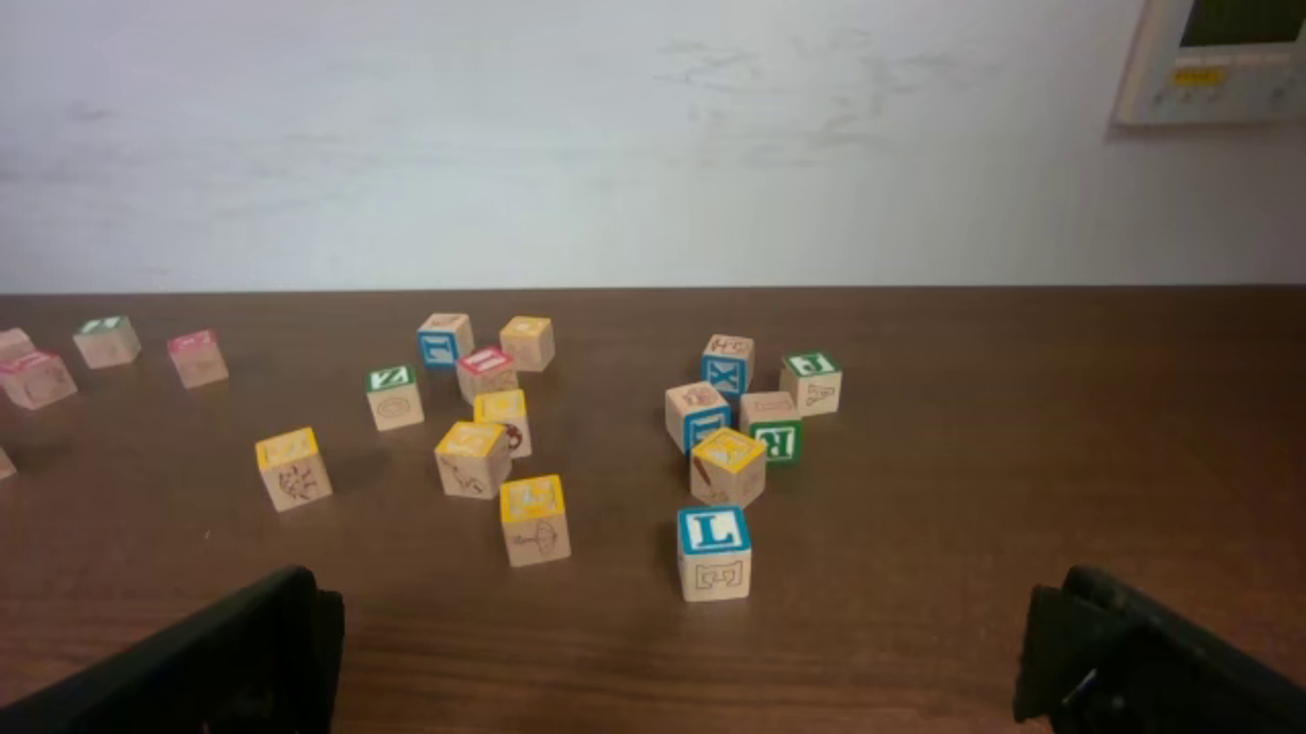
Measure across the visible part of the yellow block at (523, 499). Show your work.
True size ≈ 3.0 cm
Endpoints: (501, 503), (561, 494)
Size in the image = √((561 − 501)² + (503 − 494)²) = 61 px
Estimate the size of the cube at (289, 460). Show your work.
True size ≈ 4.2 cm
Endpoints: (281, 435), (303, 502)
Size in the image = √((303 − 281)² + (502 − 435)²) = 71 px
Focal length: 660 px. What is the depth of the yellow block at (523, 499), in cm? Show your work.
Depth = focal length × true size ÷ size in the image = 660 × 3.0 ÷ 61 = 32.5 cm
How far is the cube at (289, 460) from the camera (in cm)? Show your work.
Depth = focal length × true size ÷ size in the image = 660 × 4.2 ÷ 71 = 39.0 cm
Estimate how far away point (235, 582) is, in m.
0.332
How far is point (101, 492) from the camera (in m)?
0.398
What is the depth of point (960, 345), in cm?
51.8
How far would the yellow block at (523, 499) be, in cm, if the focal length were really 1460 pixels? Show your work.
Depth = focal length × true size ÷ size in the image = 1460 × 3.0 ÷ 61 = 71.8 cm
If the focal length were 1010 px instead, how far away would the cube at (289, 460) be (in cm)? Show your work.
Depth = focal length × true size ÷ size in the image = 1010 × 4.2 ÷ 71 = 59.7 cm
